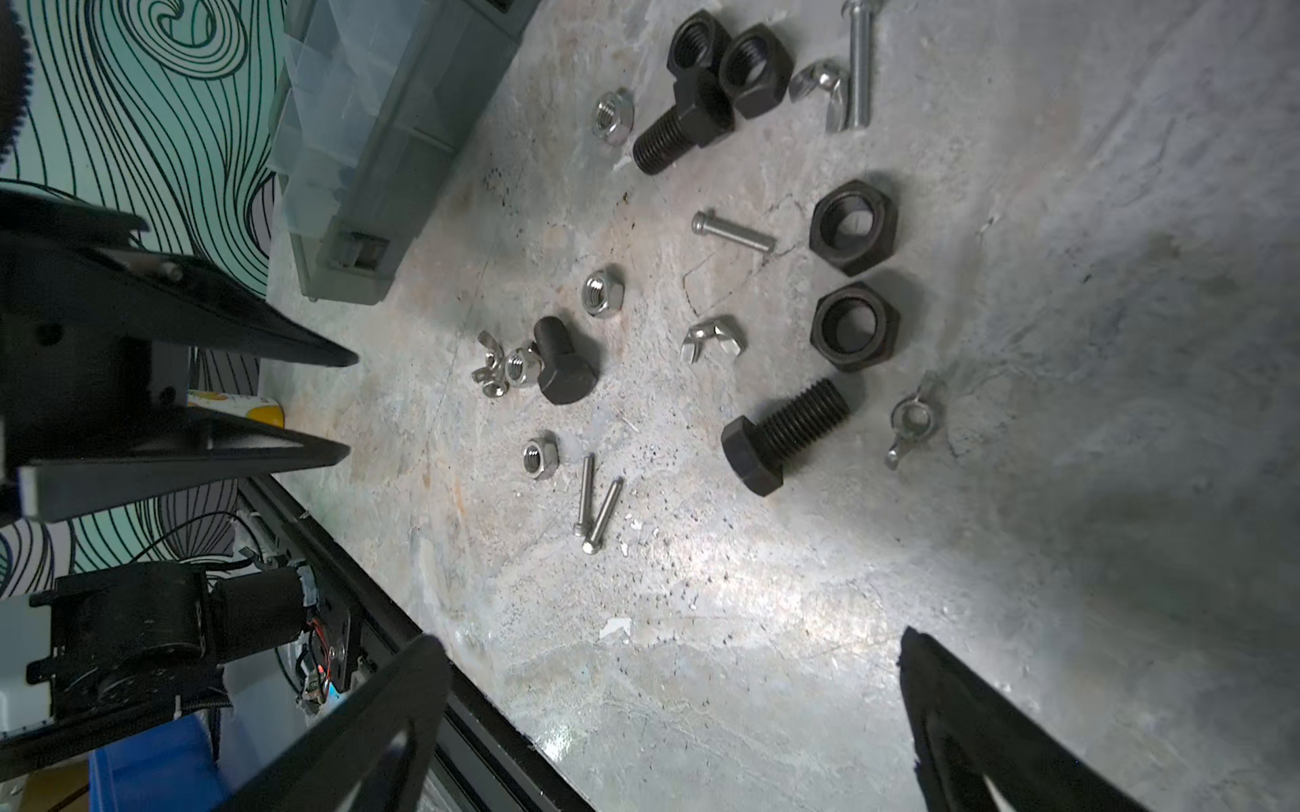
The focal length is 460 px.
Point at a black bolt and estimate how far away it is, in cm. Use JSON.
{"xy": [760, 446], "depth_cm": 15.2}
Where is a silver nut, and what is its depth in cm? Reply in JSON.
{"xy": [611, 114], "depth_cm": 21.7}
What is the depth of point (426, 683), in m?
0.09
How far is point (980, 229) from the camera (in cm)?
13.3
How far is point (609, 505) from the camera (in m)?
0.21
